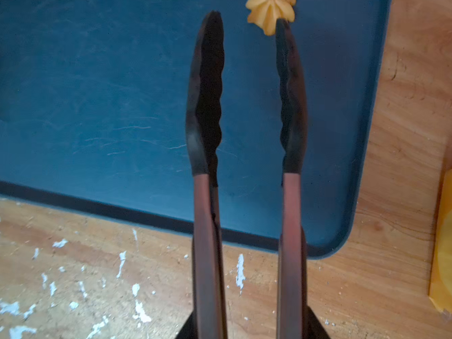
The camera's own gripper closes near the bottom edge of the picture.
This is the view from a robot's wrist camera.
**Which ways, and how much each, should the gripper shift so its fingertips land on the blue tray at x=86, y=57? A rough figure will do. Reply in plain English.**
Approximately 6 inches to the left, 4 inches up and 6 inches forward.

**If I want the fingers aimed exactly at the flower-shaped cookie at x=269, y=5, how do I shift them without going forward? A rough figure will do. Answer in a sentence.**
Translate 1 inch to the right and 5 inches up.

**Estimate the camera's range to the flower-shaped cookie at x=269, y=5. A rough figure will do. Tell me briefly.**
Roughly 8 inches.

